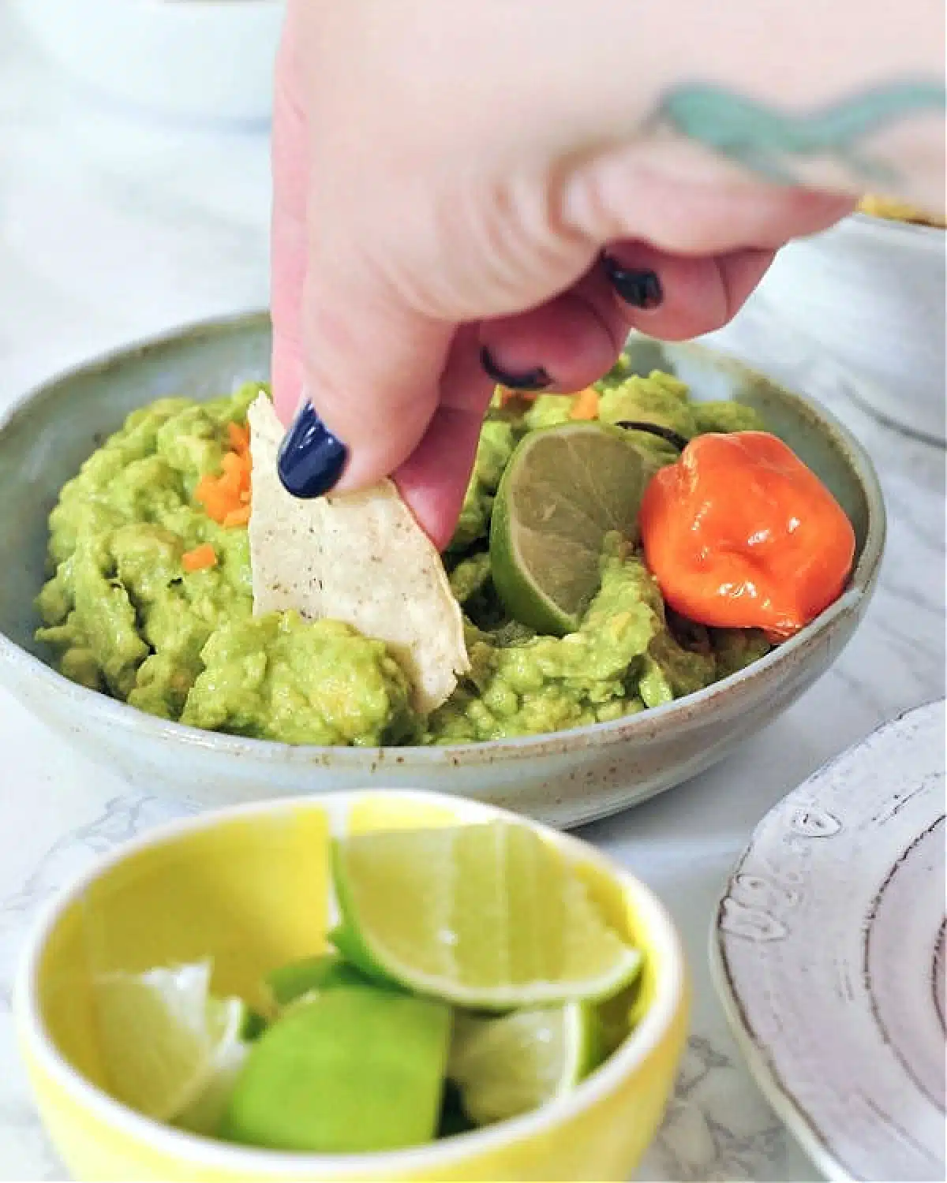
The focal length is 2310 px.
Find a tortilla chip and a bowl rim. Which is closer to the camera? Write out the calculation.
Tortilla chip: pixel (354, 567), depth ~ 46.4 cm
Bowl rim: pixel (364, 1161), depth ~ 33.3 cm
Depths: 33.3 < 46.4
Closer to the camera: bowl rim
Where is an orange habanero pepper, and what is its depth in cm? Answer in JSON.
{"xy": [745, 536], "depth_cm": 47.8}
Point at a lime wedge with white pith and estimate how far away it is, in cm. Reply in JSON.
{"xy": [476, 917], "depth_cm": 36.6}
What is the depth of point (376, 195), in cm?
34.7
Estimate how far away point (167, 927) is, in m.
0.38
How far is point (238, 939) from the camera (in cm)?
39.0
